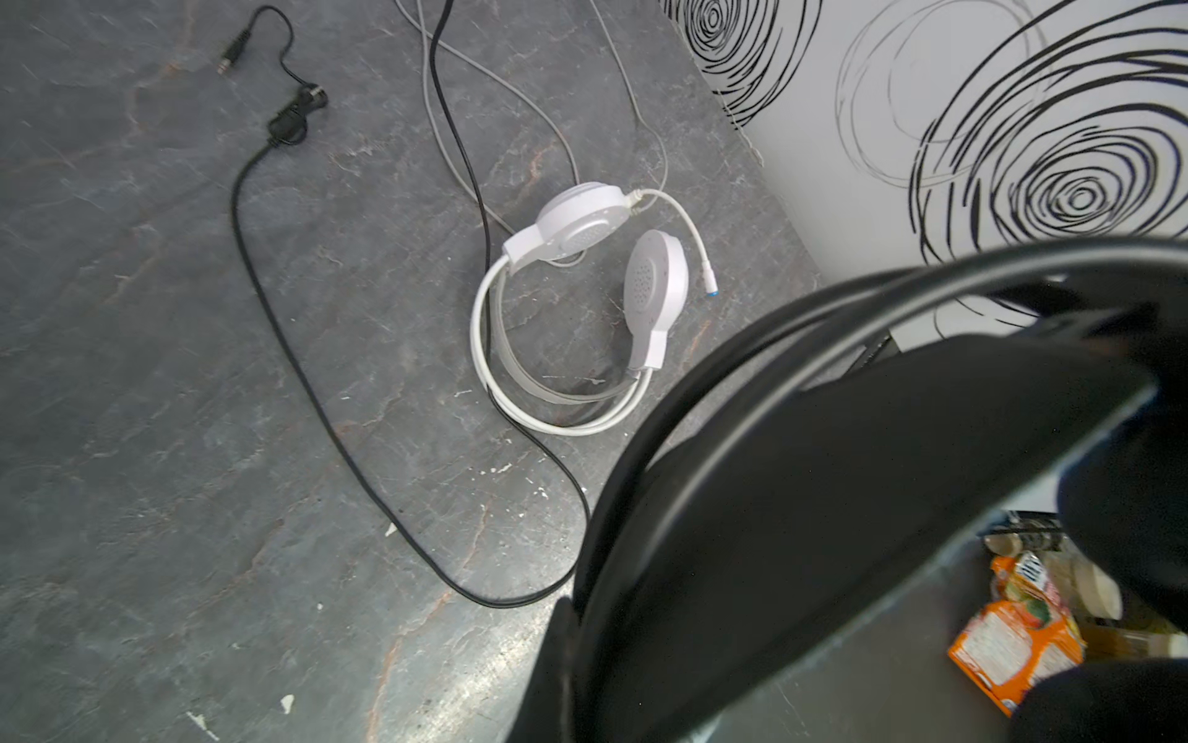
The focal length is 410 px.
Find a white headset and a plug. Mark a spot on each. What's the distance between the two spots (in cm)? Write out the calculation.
White headset: at (588, 210), depth ~ 36.1 cm
Plug: at (237, 44), depth ~ 36.0 cm
Difference across the image ~ 33.4 cm
Depth difference = 36.1 - 36.0 = 0.1 cm
Distance = sqrt(difference across the image**2 + depth difference**2) = sqrt(33.4**2 + 0.1**2) = 33.4 cm
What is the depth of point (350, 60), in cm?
40.2
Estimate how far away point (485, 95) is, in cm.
45.4
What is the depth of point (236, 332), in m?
0.32
